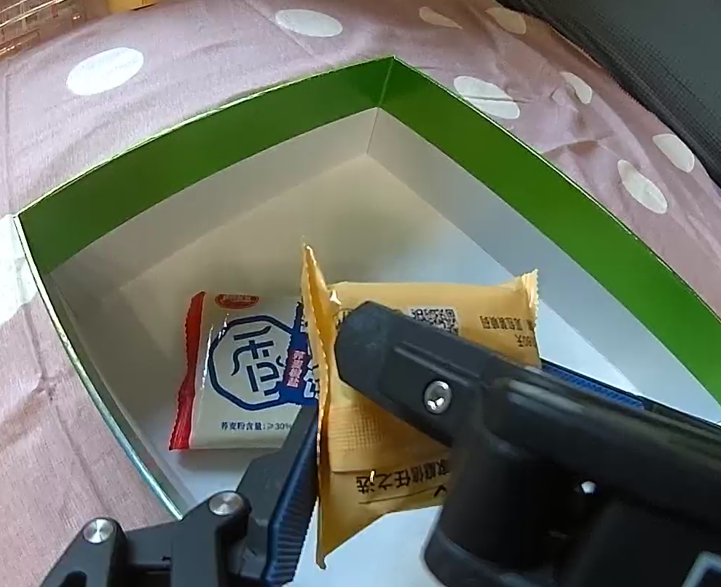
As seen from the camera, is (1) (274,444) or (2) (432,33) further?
(2) (432,33)

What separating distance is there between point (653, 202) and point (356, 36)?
33.1 centimetres

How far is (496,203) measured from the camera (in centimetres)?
22.2

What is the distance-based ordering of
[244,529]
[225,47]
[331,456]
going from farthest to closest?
[225,47] > [331,456] > [244,529]

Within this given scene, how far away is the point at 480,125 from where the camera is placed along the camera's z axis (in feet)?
0.667

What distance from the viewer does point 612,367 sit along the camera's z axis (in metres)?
0.215

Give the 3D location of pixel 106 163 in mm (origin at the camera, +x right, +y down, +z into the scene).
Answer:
(-95, -48, 142)

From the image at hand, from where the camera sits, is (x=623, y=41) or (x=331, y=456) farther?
(x=623, y=41)

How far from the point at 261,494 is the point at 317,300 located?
4.6 cm

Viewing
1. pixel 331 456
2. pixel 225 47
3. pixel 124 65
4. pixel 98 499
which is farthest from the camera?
pixel 225 47

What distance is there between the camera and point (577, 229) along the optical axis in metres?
0.193

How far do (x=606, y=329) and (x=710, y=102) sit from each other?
498 mm

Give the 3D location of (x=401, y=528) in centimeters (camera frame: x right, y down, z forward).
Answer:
(1.4, 9.1, 15.7)

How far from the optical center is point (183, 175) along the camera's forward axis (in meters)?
0.177

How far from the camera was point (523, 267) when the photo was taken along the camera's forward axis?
0.231 meters

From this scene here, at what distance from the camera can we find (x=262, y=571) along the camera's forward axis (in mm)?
64

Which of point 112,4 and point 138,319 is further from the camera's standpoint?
point 112,4

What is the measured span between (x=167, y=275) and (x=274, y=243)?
0.186 ft

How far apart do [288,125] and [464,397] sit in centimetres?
17.8

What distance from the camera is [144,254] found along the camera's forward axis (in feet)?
0.626

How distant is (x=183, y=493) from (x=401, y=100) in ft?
0.710

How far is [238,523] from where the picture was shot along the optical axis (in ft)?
0.239

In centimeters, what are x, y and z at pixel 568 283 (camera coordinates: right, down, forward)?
(10.7, -0.6, 21.3)
